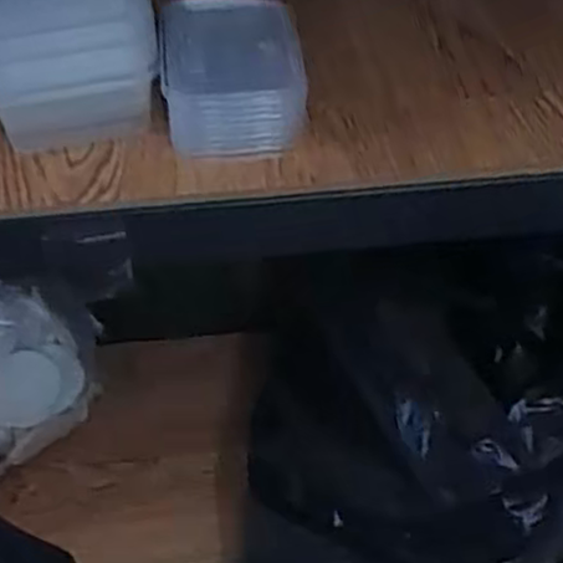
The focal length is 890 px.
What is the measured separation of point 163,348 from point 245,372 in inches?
4.32

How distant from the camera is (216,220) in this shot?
525 mm

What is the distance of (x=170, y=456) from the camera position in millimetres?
994

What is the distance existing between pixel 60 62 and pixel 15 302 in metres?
0.414

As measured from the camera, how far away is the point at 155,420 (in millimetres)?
1029

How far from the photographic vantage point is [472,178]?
535mm

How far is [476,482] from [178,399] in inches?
21.42

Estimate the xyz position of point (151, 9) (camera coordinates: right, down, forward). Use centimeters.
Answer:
(-7.6, -15.9, 52.0)

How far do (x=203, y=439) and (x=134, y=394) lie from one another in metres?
0.112

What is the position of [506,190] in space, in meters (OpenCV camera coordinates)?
(0.135, -0.054, 0.542)

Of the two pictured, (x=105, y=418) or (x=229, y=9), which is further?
(x=105, y=418)

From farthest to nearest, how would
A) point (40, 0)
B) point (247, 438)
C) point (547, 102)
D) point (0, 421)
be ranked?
point (247, 438) → point (0, 421) → point (547, 102) → point (40, 0)

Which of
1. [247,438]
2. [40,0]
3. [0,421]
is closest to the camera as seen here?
[40,0]

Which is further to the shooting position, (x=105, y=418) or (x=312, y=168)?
(x=105, y=418)

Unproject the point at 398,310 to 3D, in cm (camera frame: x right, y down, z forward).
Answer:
(7.8, 1.9, 59.9)

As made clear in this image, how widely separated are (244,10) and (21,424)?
1.648 feet

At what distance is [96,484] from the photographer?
38.63 inches

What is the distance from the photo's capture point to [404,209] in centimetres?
54.3

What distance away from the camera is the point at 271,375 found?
1036mm

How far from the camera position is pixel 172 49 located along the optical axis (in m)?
0.541

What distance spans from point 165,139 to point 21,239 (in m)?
0.106

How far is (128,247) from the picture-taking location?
54.0 centimetres

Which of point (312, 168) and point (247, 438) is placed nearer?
point (312, 168)
